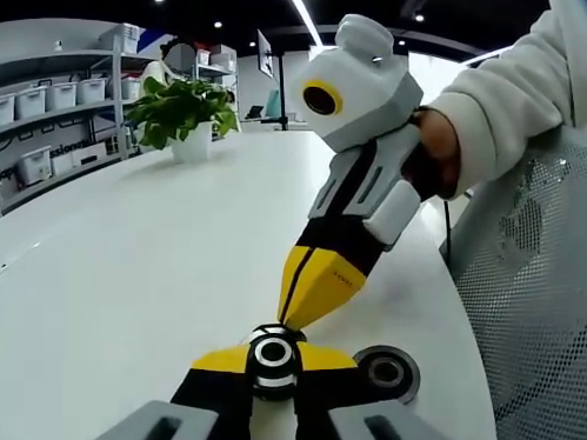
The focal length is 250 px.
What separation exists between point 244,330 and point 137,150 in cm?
275.2

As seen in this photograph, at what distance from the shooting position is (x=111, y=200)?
1.428 feet

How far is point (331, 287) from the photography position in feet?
0.388

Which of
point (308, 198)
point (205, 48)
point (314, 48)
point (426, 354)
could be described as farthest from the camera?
point (314, 48)

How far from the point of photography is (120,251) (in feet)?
0.813

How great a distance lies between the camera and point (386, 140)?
140 millimetres

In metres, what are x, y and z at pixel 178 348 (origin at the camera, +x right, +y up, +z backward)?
(-0.076, -0.085, -0.136)

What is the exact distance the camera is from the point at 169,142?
71.6 cm

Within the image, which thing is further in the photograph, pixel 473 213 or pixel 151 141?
pixel 151 141

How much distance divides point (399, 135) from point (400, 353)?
0.410 ft

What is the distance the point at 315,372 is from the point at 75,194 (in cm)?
80.4

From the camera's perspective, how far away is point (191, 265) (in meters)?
0.227

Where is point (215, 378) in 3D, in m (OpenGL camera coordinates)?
(-0.027, -0.055, -0.071)

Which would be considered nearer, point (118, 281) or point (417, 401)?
point (417, 401)

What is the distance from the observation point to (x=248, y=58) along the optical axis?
4.846 meters

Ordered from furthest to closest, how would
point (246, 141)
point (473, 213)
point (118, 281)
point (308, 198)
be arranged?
point (246, 141)
point (308, 198)
point (473, 213)
point (118, 281)

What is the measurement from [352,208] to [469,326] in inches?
5.44

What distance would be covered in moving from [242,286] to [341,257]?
11.4 centimetres

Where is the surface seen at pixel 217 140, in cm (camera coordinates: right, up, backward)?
(-44.3, 47.1, -136.1)

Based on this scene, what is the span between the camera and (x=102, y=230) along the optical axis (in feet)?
0.997

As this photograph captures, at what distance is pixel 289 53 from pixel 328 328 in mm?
6192

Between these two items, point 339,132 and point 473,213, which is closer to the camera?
point 339,132

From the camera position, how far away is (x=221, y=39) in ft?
12.911
